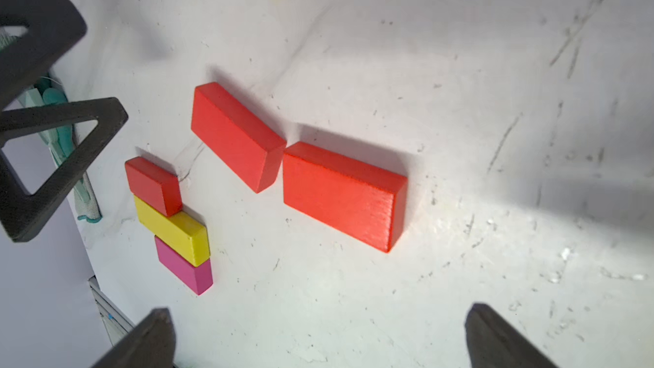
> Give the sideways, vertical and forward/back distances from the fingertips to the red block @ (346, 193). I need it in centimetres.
Right: 1.2 centimetres, up: 0.5 centimetres and forward: 5.4 centimetres.
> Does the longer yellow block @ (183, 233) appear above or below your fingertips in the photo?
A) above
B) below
A
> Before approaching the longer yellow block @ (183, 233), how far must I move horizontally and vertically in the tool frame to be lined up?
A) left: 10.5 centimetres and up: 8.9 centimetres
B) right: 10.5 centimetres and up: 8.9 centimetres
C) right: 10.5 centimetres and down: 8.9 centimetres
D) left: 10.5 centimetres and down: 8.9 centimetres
D
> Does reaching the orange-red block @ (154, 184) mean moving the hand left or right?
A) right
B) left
B
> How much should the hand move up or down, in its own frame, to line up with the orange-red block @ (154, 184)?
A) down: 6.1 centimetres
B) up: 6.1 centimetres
A
